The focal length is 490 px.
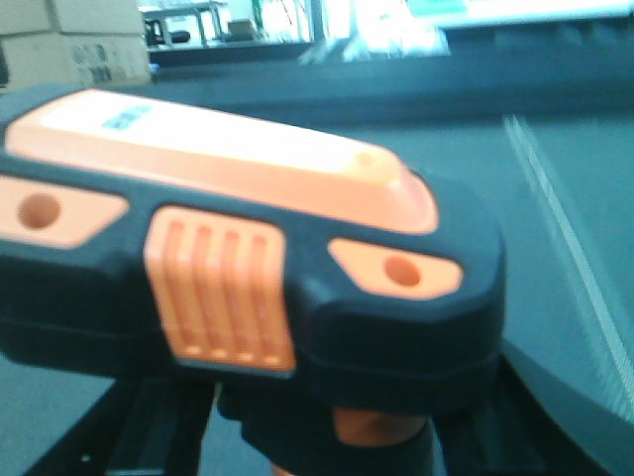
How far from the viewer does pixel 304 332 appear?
6.9 cm

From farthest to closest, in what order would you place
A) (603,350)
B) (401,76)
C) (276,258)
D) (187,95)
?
(187,95) > (401,76) > (603,350) > (276,258)

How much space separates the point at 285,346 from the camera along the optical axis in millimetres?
73

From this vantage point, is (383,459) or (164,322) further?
(383,459)

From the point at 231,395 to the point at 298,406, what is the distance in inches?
0.52

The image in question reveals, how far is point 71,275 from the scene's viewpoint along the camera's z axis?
66 millimetres

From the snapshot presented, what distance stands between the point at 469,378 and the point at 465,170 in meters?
0.53

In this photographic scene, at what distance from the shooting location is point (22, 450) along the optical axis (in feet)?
0.95

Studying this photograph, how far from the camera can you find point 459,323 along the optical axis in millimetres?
67

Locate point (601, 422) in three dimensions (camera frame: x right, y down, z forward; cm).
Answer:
(4.2, 3.0, 7.3)

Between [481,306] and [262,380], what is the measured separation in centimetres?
3.5

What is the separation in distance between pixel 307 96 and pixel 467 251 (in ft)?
2.25

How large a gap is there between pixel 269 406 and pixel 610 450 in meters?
0.06

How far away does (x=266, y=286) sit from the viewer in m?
0.07

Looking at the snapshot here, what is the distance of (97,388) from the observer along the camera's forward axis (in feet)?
1.09

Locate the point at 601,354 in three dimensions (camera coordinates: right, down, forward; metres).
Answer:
(0.180, 0.084, 0.315)

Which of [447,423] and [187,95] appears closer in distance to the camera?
[447,423]

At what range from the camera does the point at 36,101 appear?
0.09 metres

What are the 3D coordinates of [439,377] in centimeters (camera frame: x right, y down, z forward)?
(1.8, 2.3, 7.2)

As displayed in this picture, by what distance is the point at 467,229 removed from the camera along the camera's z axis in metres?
0.08

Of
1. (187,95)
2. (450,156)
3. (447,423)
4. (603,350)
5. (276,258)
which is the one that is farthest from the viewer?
(187,95)

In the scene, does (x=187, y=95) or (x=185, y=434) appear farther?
(x=187, y=95)

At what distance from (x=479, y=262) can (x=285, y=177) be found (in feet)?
0.11
